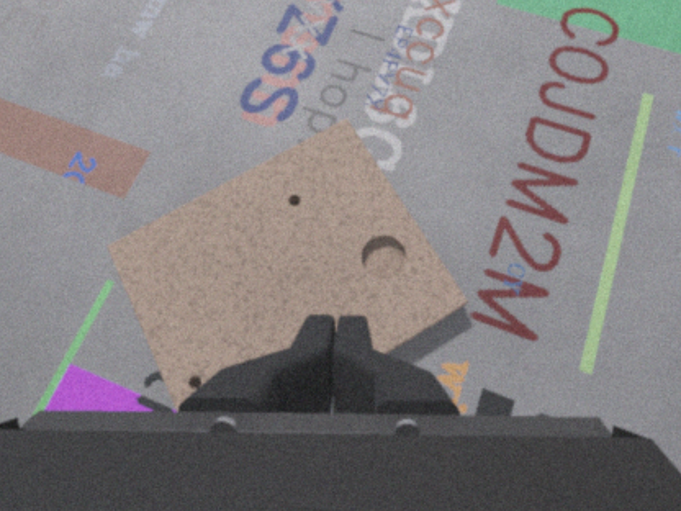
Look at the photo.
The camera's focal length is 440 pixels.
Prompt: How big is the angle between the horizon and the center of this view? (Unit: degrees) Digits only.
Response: 75

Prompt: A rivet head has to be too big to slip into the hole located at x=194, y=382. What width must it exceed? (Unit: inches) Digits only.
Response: 0.2

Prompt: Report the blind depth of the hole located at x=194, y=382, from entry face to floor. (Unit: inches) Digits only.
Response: 0.2

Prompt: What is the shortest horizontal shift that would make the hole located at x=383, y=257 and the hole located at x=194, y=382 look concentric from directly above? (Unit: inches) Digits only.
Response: 3.1

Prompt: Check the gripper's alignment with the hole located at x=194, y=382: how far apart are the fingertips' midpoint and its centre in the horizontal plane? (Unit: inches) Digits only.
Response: 2.1

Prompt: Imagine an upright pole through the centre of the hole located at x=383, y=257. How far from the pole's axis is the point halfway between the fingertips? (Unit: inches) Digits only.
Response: 1.4

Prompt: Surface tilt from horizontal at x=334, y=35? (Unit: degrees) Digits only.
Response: 0

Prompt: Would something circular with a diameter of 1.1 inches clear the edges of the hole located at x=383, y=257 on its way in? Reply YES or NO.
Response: NO

